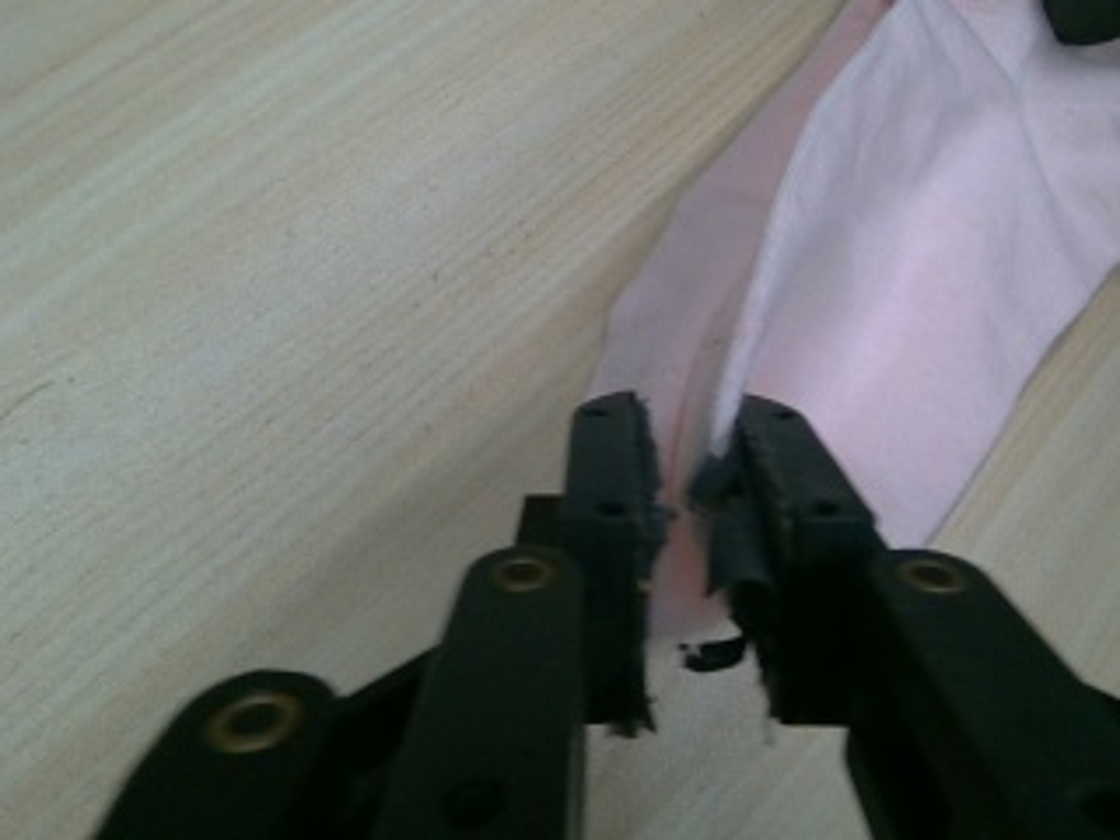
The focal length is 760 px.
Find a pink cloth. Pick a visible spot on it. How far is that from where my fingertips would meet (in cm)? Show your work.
Where the fingertips would meet: pixel (681, 470), depth ~ 11.4 cm
Pink cloth: pixel (964, 162), depth ~ 16.5 cm
Forward = object depth - fingertip depth = 16.5 - 11.4 = 5.1 cm
Right of the fingertips ~ 6.6 cm
Down from the fingertips ~ -6.4 cm
Straight-line distance = sqrt(forward**2 + right**2 + down**2) = sqrt(5.1**2 + 6.6**2 + (-6.4)**2) = 10.5 cm
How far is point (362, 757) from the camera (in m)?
0.062
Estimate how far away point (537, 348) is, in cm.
14.2
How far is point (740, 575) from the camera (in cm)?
8.0
